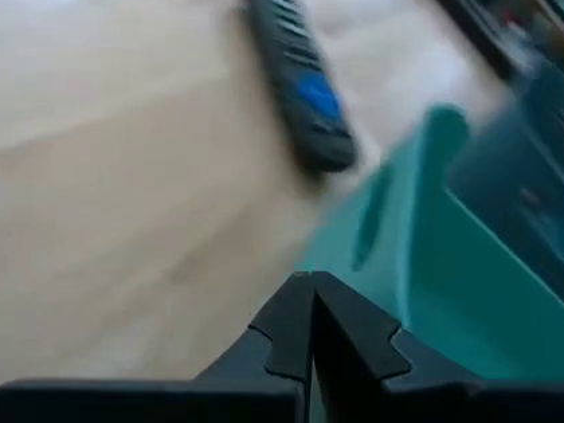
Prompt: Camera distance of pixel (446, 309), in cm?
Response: 22.1 centimetres.

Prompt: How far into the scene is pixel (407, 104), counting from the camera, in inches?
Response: 14.0 inches.

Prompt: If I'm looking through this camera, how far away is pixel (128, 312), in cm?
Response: 14.3 centimetres.

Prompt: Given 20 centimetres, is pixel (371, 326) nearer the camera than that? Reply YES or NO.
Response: YES.

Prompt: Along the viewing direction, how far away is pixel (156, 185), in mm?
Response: 174 millimetres.

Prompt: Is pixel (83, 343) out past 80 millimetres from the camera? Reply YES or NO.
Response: YES.

